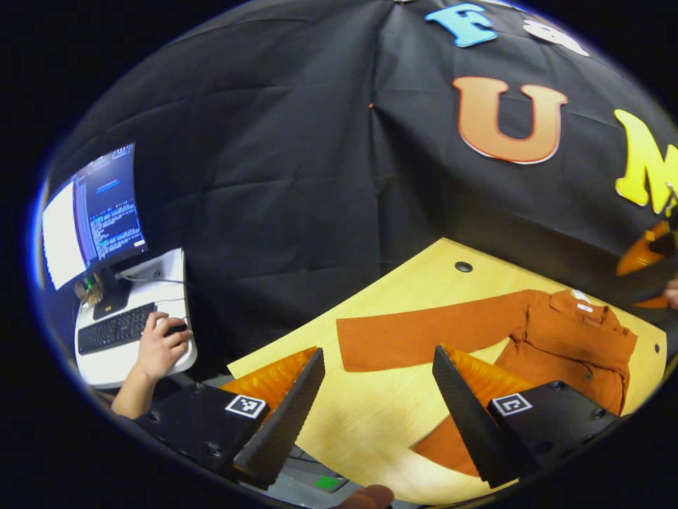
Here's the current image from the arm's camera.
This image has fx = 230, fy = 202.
the spot at (392,111) distance to camera (cm) ... 56.3
the spot at (393,227) distance from lens (cm) ... 79.8
the spot at (565,303) depth estimate (cm) ... 34.6
the spot at (494,153)/the spot at (395,108) farther from lens ... spot at (395,108)
depth at the spot at (344,150) (cm) ... 64.7
the spot at (530,259) observed depth (cm) ... 49.3
the spot at (565,303) to the spot at (393,227) straight line (cm) ... 64.1
